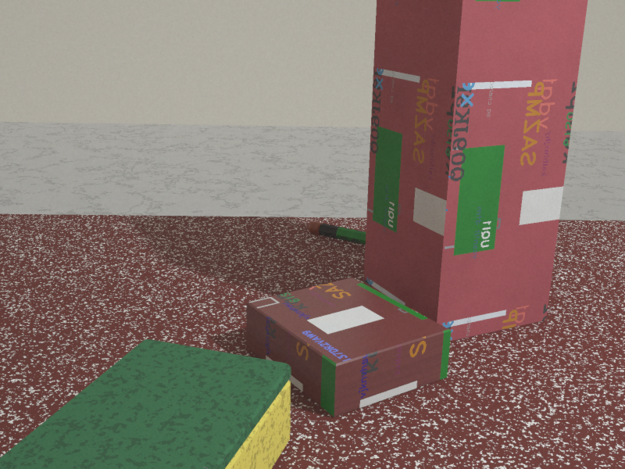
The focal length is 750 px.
Q: Of the box located at [348, 343] and pixel [478, 305], which lies nearer to the camera?
A: the box located at [348, 343]
Q: Of pixel [455, 325] and pixel [207, 452], which lies nearer to the camera?
A: pixel [207, 452]
Q: Of pixel [499, 455] and pixel [158, 314], which lies nearer to the camera?
A: pixel [499, 455]
Q: distance from pixel [455, 325] to the box located at [348, 343]?
A: 0.087 metres
Q: Camera-to-pixel [494, 204] range?
A: 0.396 metres
Q: Find the depth of pixel [425, 43].
A: 0.381 metres
Q: I need the actual distance from pixel [425, 43] to pixel [207, 452], not the on-screen one.
A: 0.235 metres
Q: Distance from pixel [494, 204] to pixel [478, 305]?
A: 0.058 metres
